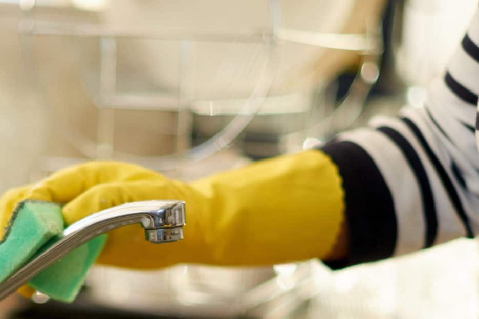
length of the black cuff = 80 mm
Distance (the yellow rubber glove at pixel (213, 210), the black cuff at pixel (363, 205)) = 99 mm
